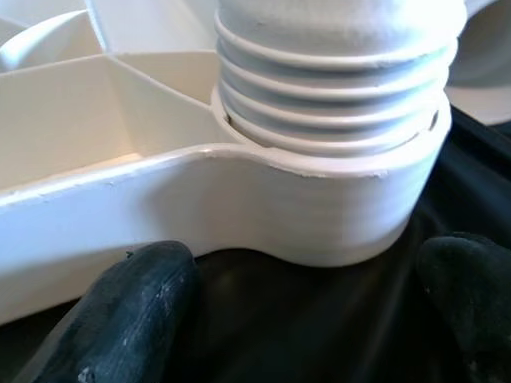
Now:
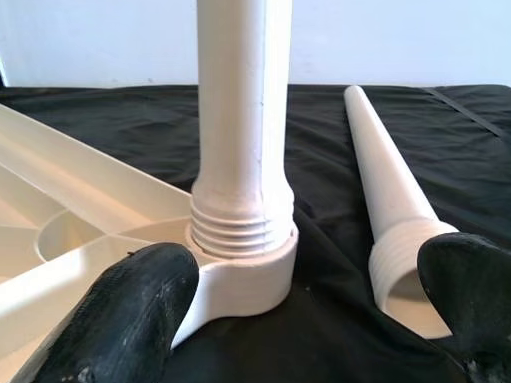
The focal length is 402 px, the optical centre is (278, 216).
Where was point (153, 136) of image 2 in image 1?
out of view
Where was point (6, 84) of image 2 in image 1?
out of view
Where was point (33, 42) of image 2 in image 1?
out of view
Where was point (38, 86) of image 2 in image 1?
out of view
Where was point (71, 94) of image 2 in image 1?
out of view
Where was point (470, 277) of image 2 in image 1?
on the gripper
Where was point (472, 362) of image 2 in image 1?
on the gripper
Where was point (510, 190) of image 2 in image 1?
out of view
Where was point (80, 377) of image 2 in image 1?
on the gripper
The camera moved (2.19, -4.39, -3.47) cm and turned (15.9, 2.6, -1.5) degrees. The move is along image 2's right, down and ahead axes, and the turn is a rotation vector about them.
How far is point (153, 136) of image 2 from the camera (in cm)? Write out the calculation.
In image 1: out of view, so can't triangulate
Depth by eye ≈ 42.5 cm
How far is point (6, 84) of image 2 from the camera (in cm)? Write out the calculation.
In image 1: out of view, so can't triangulate
Depth by eye ≈ 50.3 cm
